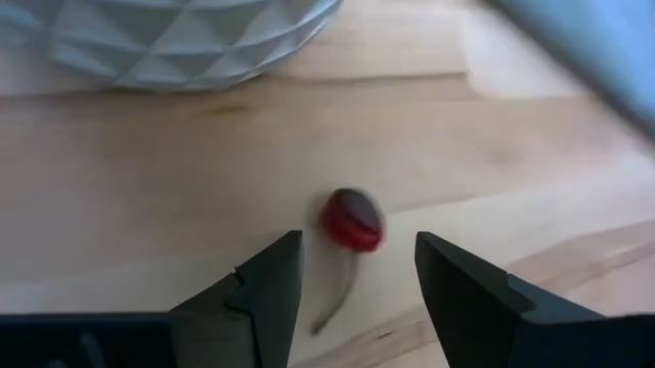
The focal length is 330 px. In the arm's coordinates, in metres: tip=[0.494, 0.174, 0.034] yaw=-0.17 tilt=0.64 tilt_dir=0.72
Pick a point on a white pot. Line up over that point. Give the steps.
White pot: pixel (173, 41)
Spot straight below the gripper: (358, 244)
Error right in the image ~ -0.059 m
Error up in the image ~ 0.044 m
Image right, in the arm's axes = (cos(yaw), sin(yaw)) = (cos(-0.17), sin(-0.17)) = (0.986, -0.169)
Image up, in the arm's axes = (-sin(yaw), cos(yaw)) = (0.169, 0.986)
Move = error right * image right + error up * image up = -0.059 * (0.986, -0.169) + 0.044 * (0.169, 0.986) = (-0.051, 0.053) m
Goal = tip + move = (0.494, 0.174) + (-0.051, 0.053) = (0.443, 0.227) m
Distance to move = sqrt((-0.051)**2 + 0.053**2) = 0.074 m
Lined up to begin with (within 0.02 m)? 0.074 >= 0.02, so no
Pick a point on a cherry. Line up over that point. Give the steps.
Cherry: pixel (354, 220)
Spot straight below the gripper: (358, 244)
Error right in the image ~ -0.002 m
Error up in the image ~ 0.008 m
Image right, in the arm's axes = (cos(yaw), sin(yaw)) = (cos(-0.17), sin(-0.17)) = (0.986, -0.169)
Image up, in the arm's axes = (-sin(yaw), cos(yaw)) = (0.169, 0.986)
Move = error right * image right + error up * image up = -0.002 * (0.986, -0.169) + 0.008 * (0.169, 0.986) = (-0.001, 0.008) m
Goal = tip + move = (0.494, 0.174) + (-0.001, 0.008) = (0.493, 0.182) m
Distance to move = sqrt((-0.001)**2 + 0.008**2) = 0.008 m
Lined up to begin with (within 0.02 m)? 0.008 < 0.02, so yes
